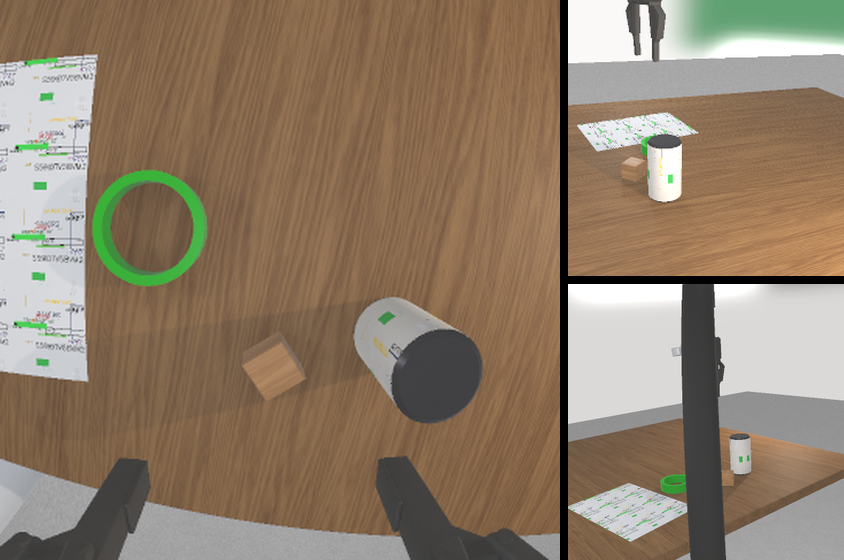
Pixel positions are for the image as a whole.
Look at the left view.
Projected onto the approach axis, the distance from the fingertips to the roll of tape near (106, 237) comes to 24.1 cm.
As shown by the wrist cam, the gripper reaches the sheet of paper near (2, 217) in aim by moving up.
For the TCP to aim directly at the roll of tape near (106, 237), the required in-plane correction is 12.9 cm to the left and 6.0 cm up.
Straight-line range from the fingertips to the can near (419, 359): 16.7 cm.
